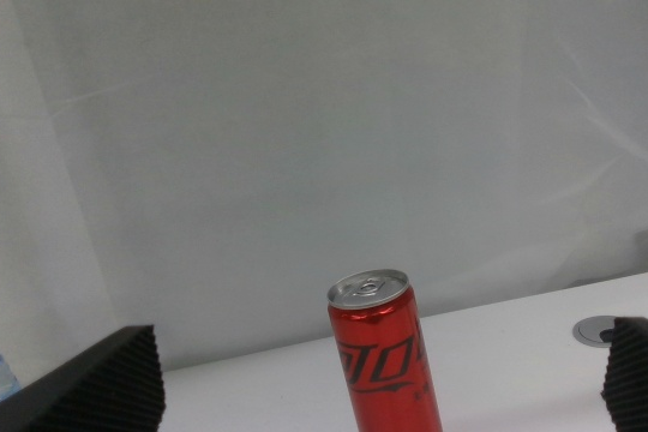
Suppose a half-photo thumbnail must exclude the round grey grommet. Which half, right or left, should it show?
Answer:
left
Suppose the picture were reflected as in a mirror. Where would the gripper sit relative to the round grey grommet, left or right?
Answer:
right
